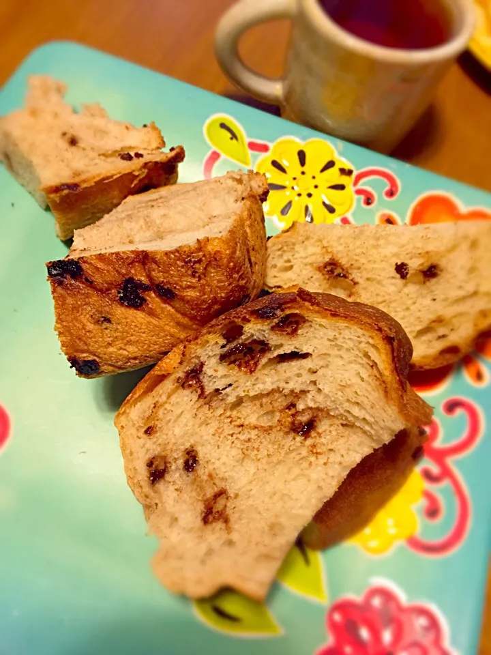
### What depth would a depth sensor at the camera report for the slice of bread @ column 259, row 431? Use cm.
Roughly 19.9cm from the viewpoint.

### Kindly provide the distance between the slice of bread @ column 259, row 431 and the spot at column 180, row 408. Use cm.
Approximately 2.6cm.

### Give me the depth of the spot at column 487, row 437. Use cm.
About 21.6cm.

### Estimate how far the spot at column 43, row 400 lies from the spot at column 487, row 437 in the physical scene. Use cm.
Estimated: 15.2cm.

